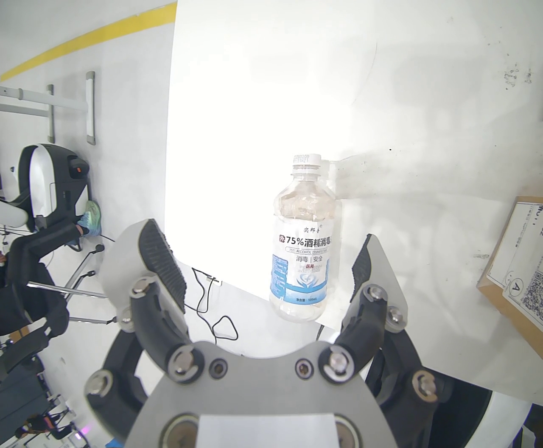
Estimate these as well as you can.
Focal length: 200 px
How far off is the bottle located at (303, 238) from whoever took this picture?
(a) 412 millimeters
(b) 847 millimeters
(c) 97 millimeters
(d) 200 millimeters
(d) 200 millimeters
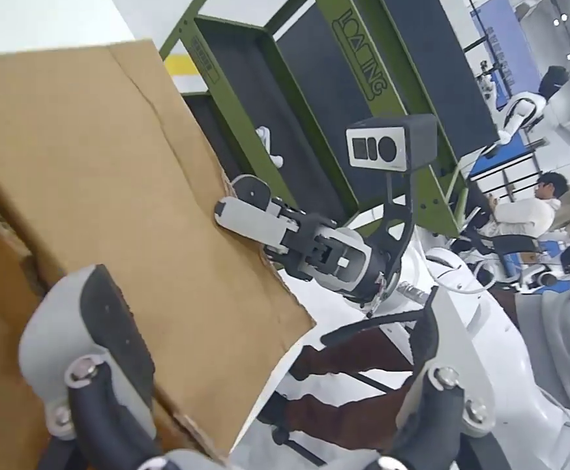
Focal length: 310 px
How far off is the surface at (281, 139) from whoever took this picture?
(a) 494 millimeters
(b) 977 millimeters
(b) 977 millimeters
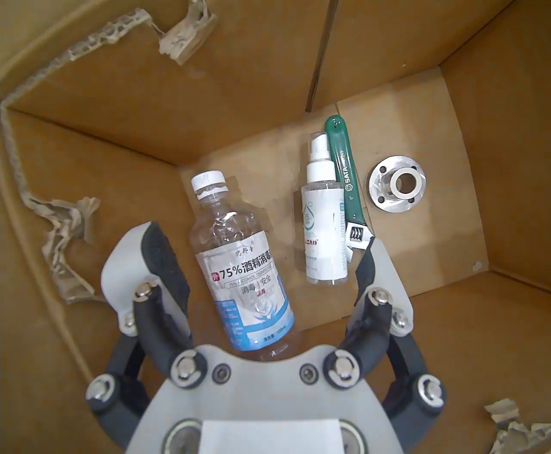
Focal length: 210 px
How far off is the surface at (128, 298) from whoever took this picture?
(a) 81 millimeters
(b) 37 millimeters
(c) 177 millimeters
(a) 81 millimeters
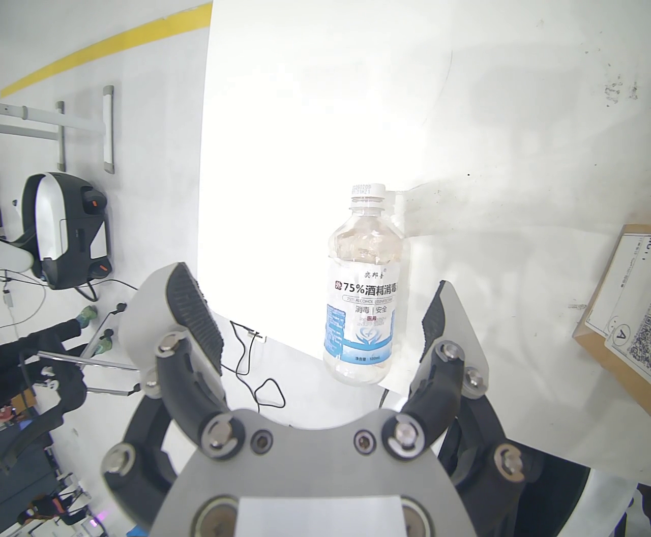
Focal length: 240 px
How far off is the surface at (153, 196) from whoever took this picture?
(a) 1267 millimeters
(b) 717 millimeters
(a) 1267 millimeters
